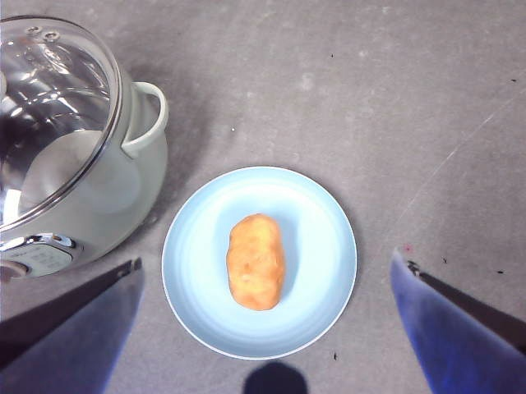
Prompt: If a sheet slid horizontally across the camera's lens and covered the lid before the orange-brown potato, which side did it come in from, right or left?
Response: left

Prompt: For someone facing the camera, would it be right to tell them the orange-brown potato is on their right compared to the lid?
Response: no

